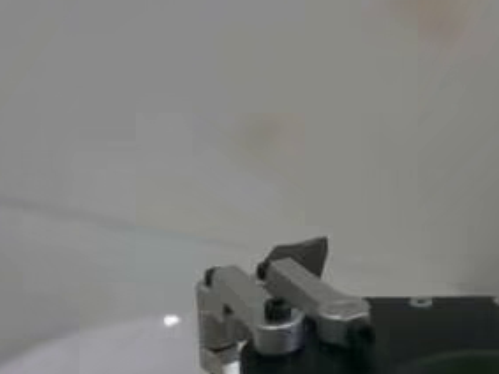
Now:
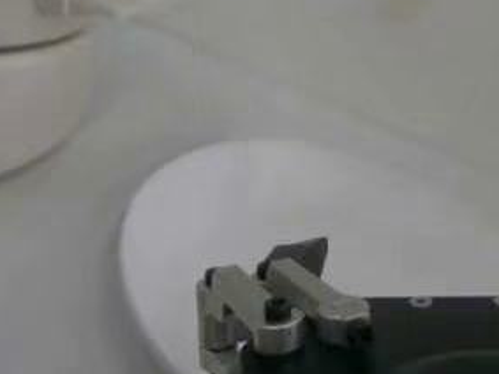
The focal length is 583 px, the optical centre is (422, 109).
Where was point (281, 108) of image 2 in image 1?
[144, 267]
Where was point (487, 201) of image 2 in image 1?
hidden
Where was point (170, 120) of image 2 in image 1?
out of view
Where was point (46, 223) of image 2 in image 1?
out of view
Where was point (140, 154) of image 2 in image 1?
out of view
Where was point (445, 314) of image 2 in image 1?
on the gripper
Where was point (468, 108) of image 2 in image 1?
[353, 220]
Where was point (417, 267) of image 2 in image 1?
out of view
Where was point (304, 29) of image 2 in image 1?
[165, 174]
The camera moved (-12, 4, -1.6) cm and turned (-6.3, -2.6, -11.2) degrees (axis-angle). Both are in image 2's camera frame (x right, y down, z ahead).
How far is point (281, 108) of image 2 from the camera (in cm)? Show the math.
Same point in image 1: (144, 267)
Lens distortion: small
Corrected for the turn = (144, 267) rotated by (6.3, 2.6, 11.2) degrees = (162, 146)
Shift in x = 162 - 281 = -119 px
Pixels from centre = 162 - 422 = -260 px
Depth = (focal length * move right - pixels from centre * move ahead) / shift = (583 * (-12) - (-260) * (-1.6)) / (-119) = (-6996 - 416) / (-119) = -7412 / (-119) = 62.3 cm
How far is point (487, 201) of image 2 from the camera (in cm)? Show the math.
Same point in image 1: hidden, so can't triangulate
Estimated depth ~ 63.0 cm
